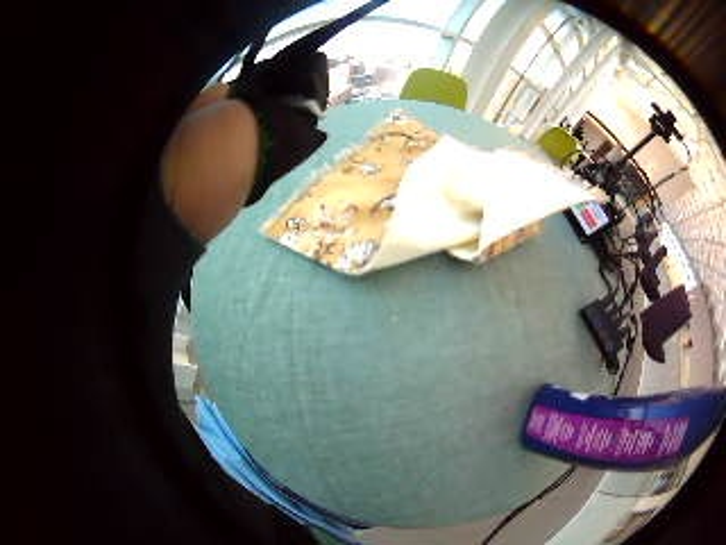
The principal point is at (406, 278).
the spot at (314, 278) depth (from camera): 147 mm
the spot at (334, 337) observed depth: 134 mm
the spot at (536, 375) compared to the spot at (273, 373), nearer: The spot at (273, 373)
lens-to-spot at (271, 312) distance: 129 mm
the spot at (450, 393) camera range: 129 mm
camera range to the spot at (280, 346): 121 mm
